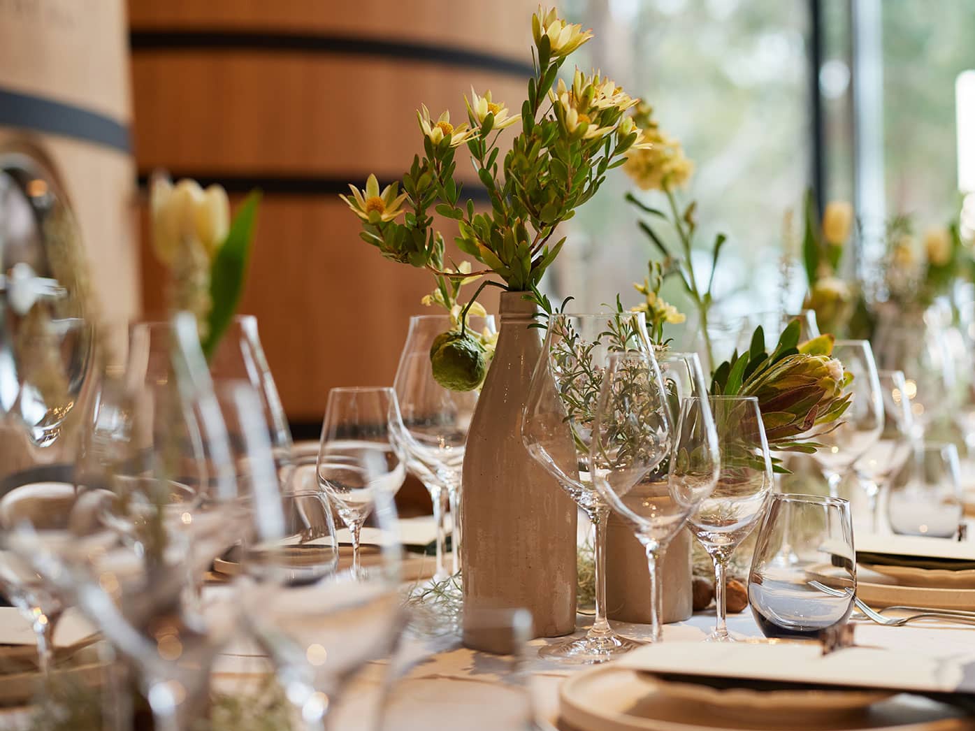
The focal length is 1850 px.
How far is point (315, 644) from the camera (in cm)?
97.6
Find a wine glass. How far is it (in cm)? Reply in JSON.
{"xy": [576, 421], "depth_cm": 131.0}
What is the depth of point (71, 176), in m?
2.423
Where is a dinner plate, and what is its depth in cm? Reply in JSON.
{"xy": [973, 596], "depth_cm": 141.0}
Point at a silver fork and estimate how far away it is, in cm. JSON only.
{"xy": [951, 616], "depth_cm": 136.9}
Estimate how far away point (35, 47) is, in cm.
228.7
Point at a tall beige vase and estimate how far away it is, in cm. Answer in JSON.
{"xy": [514, 497], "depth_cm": 132.1}
